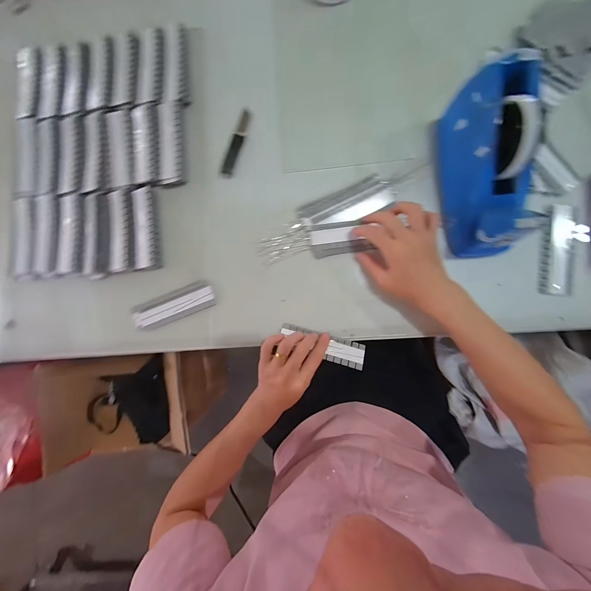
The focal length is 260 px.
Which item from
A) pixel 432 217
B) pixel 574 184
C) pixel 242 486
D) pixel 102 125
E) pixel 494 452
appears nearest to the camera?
pixel 432 217

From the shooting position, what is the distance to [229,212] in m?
0.418

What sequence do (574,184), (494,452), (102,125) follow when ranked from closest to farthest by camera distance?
1. (574,184)
2. (102,125)
3. (494,452)

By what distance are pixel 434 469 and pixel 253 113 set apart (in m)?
0.599

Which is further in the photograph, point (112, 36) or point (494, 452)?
point (494, 452)

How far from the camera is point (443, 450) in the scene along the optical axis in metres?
0.436

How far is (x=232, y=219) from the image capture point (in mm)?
416

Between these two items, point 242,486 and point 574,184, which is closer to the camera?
point 574,184

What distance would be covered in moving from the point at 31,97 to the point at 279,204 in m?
0.486

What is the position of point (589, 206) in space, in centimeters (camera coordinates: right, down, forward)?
(41.3, -12.5, 36.7)

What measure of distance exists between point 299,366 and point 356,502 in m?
0.154

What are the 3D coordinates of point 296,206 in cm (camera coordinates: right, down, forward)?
(0.2, -14.1, 41.1)

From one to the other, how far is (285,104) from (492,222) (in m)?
0.349

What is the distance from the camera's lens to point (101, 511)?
1302 mm

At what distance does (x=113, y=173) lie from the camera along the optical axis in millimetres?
425

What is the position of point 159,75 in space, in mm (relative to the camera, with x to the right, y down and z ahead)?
(-223, -360, 427)

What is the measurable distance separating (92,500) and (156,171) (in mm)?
1677

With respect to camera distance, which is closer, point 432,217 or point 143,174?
point 432,217

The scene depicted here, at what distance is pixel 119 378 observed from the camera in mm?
725

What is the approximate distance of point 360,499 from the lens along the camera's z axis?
0.874 feet

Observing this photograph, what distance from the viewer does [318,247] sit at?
40.0 centimetres

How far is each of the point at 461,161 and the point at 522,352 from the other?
0.252 m

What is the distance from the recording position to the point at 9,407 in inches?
31.00
